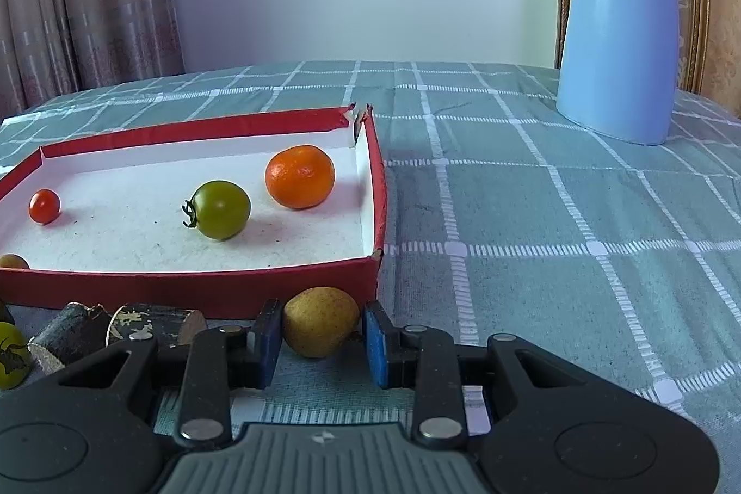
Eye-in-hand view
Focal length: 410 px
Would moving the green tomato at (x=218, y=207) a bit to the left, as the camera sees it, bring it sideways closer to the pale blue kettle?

No.

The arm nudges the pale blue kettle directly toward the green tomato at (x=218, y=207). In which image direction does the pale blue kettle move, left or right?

Left.

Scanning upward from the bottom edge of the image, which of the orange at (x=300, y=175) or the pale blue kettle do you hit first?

The orange.

